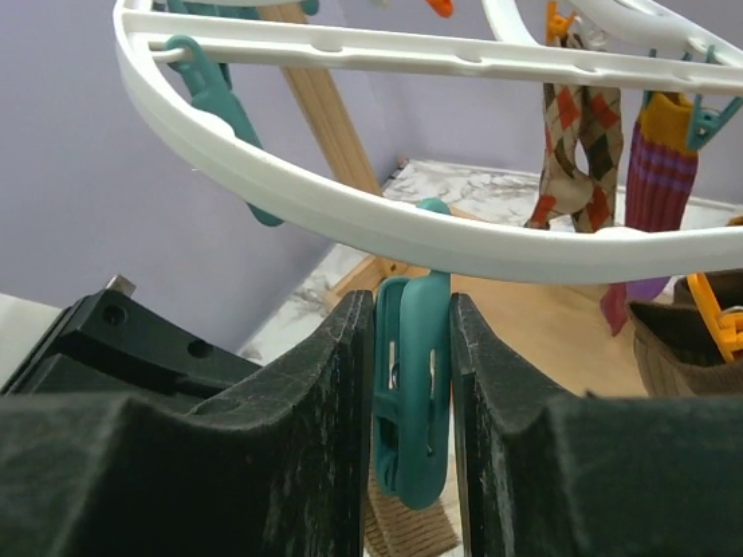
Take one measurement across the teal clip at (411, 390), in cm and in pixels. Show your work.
Physical span ≈ 5.6 cm
Opposite edges: (407, 505), (415, 278)
Span in pixels = sqrt((415 - 407)^2 + (505 - 278)^2) = 227 px
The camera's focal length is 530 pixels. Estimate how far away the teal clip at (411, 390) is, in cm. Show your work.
Depth = focal length * physical span / span in pixels = 530 * 5.6 / 227 = 13.1 cm
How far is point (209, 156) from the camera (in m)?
0.14
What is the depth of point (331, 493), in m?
0.09
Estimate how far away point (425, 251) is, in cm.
13.2
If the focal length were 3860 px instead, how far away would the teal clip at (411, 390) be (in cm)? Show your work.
Depth = focal length * physical span / span in pixels = 3860 * 5.6 / 227 = 95.2 cm
